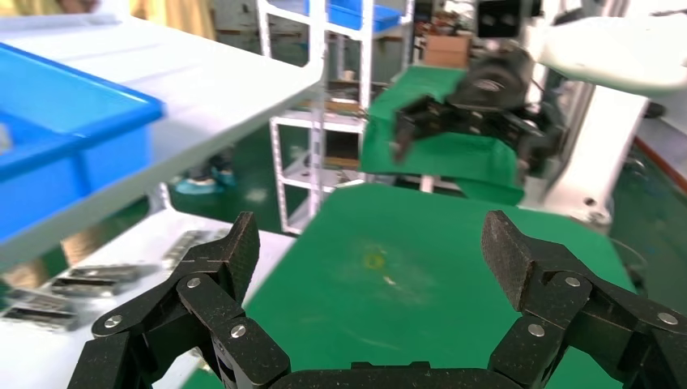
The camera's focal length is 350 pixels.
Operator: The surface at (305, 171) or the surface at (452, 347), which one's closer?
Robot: the surface at (452, 347)
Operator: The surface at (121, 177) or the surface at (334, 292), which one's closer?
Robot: the surface at (121, 177)
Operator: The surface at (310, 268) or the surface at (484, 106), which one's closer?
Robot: the surface at (484, 106)
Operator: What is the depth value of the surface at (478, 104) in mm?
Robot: 325 millimeters
